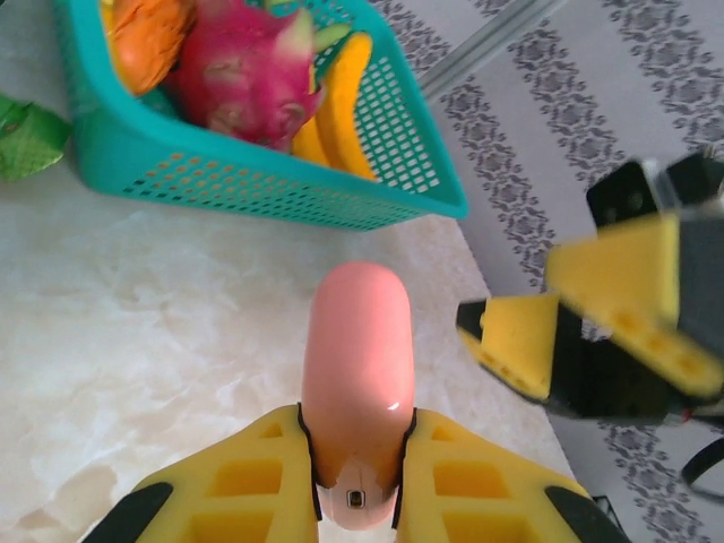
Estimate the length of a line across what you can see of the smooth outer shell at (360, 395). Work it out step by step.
Physical span: about 1.9 cm
Edge pixels: (302, 395), (413, 395)
Span in pixels = 413 - 302 = 111 px
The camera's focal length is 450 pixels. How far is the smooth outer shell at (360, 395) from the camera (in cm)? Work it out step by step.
Depth = focal length * physical span / span in pixels = 450 * 1.9 / 111 = 7.7 cm
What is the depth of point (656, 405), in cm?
18.8
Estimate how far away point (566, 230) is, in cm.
68.5
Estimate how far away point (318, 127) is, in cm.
41.0
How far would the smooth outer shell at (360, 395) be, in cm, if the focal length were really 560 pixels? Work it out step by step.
Depth = focal length * physical span / span in pixels = 560 * 1.9 / 111 = 9.6 cm
